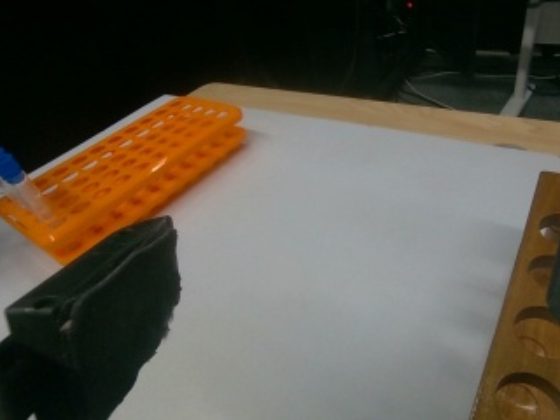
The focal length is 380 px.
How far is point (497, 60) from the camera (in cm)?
195.0
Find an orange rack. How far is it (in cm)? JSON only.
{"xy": [116, 182], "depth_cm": 36.9}
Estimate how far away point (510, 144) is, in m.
0.412
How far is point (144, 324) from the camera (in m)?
0.072
